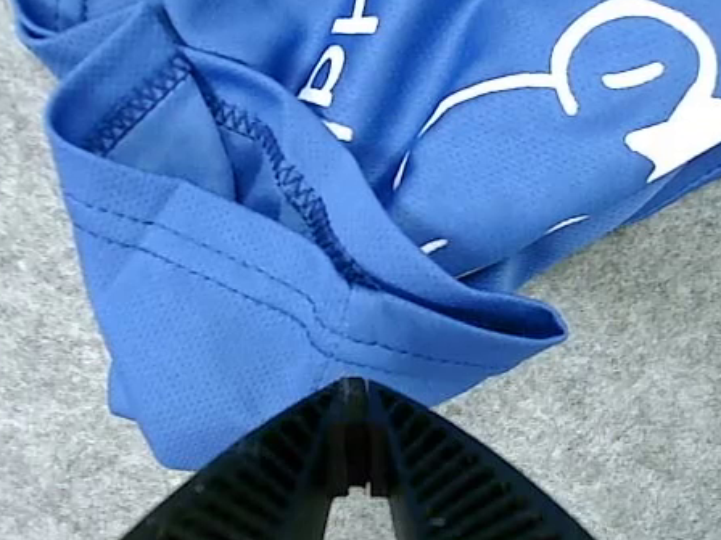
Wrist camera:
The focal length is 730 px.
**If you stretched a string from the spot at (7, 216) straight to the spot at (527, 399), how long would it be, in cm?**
Close to 14.9 cm.

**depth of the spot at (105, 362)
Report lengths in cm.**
Roughly 21.0 cm from the viewpoint.

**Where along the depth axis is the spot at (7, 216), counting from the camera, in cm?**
Close to 19.6 cm.

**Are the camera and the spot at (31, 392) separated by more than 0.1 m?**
Yes

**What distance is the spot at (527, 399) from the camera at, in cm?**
Its depth is about 20.7 cm.

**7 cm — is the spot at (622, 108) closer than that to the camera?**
No

